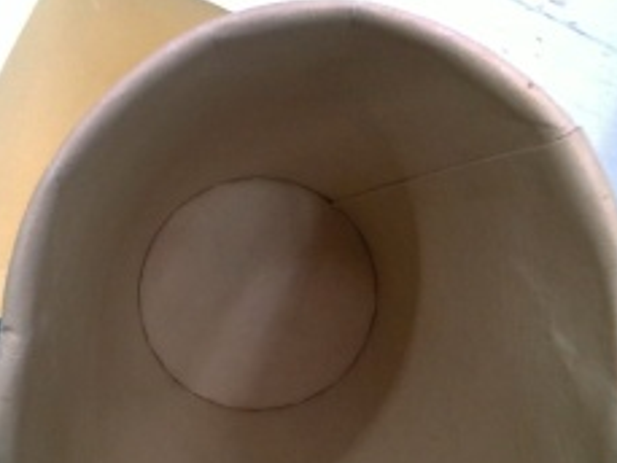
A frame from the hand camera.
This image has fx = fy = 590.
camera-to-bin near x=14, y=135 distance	23.6cm
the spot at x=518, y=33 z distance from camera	38.1cm
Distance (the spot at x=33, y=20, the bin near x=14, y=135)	5.2cm
